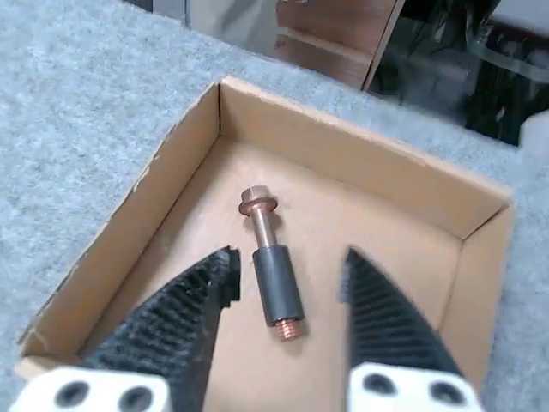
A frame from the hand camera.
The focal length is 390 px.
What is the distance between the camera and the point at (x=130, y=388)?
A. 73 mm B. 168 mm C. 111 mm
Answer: A
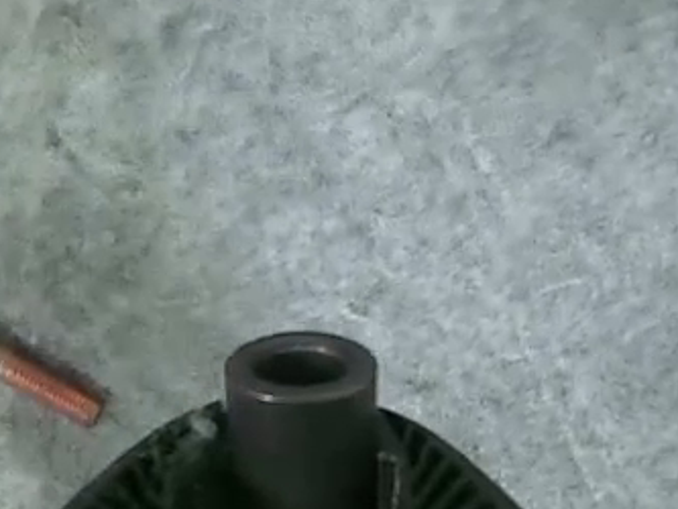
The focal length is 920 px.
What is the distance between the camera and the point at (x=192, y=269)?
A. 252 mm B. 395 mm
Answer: A
